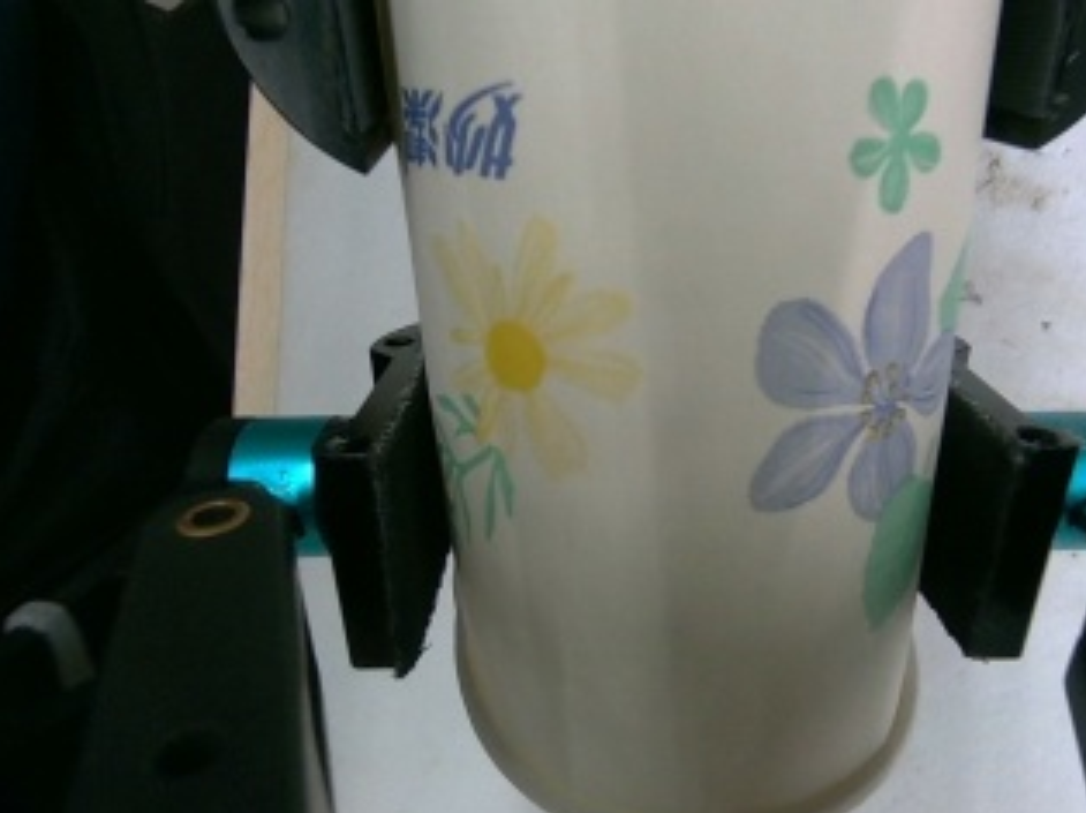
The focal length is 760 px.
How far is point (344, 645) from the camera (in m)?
0.165
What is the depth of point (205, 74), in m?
0.289
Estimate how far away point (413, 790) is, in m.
0.161
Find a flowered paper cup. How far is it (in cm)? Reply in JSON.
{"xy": [689, 160], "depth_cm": 4.7}
